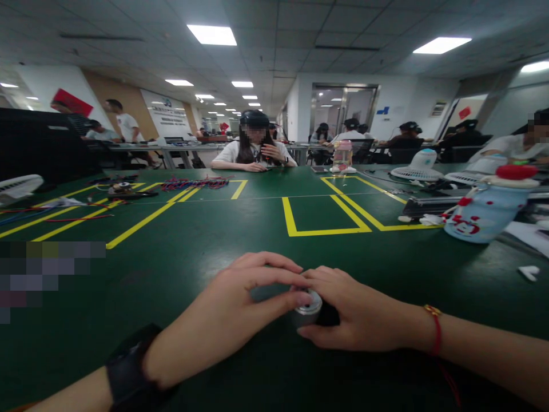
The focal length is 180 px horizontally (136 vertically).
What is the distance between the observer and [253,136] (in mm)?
1207

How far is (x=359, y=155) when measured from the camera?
2.40 metres

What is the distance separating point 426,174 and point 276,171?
0.78m

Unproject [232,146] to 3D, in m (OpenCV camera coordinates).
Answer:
(-0.286, -0.554, 1.266)

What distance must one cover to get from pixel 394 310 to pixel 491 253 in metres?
0.31

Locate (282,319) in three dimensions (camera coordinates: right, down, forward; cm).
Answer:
(1.1, 18.4, 21.8)

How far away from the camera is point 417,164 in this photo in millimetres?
762

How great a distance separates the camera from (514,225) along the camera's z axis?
1.220ft

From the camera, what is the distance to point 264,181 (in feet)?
3.41

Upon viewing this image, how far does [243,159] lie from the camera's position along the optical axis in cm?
122.7

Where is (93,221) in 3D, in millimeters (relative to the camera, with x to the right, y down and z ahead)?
(-480, 55, 525)

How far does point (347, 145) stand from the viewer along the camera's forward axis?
769 mm

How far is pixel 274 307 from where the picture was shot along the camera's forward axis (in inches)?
6.11

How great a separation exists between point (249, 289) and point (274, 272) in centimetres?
2.8

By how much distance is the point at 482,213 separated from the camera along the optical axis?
286mm

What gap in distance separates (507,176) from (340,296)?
0.39 meters
